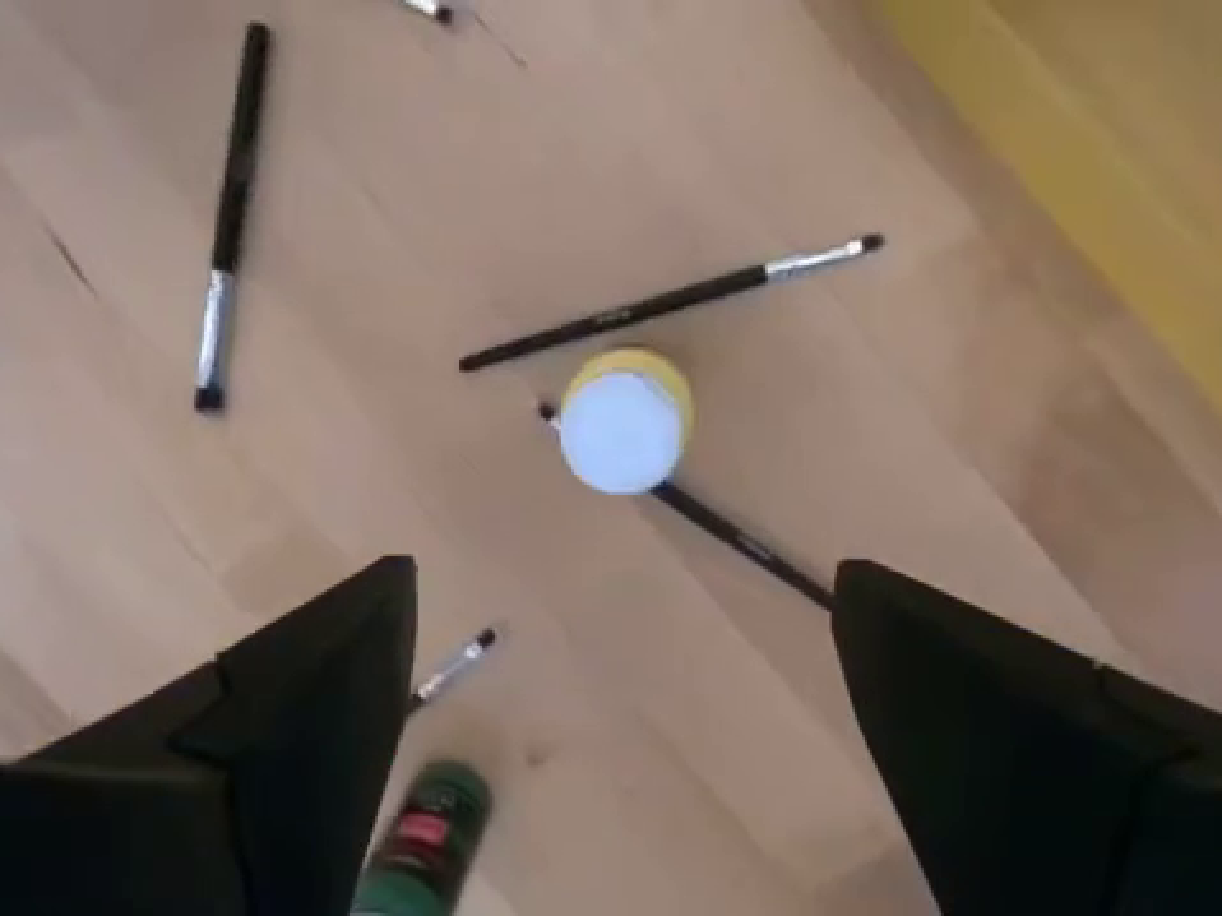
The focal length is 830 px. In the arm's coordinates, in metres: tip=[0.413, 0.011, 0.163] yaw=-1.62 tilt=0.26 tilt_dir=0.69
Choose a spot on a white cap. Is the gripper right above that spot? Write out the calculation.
White cap: pixel (621, 412)
Going straight down, the gripper lands at: (665, 481)
Offset right in the picture: about -0.010 m
Offset up in the picture: about 0.015 m
Picture right, in the arm's axes = (cos(yaw), sin(yaw)) = (cos(-1.62), sin(-1.62)) = (-0.049, -0.999)
Picture up, in the arm's axes = (-sin(yaw), cos(yaw)) = (0.999, -0.049)
Move = offset right * picture right + offset up * picture up = -0.010 * (-0.049, -0.999) + 0.015 * (0.999, -0.049) = (0.015, 0.009) m
New position = tip + move = (0.413, 0.011) + (0.015, 0.009) = (0.428, 0.020) m
Distance to move = sqrt(0.015^2 + 0.009^2) = 0.017 m
Lined up (within 0.02 m)? 0.017 < 0.02, so yes
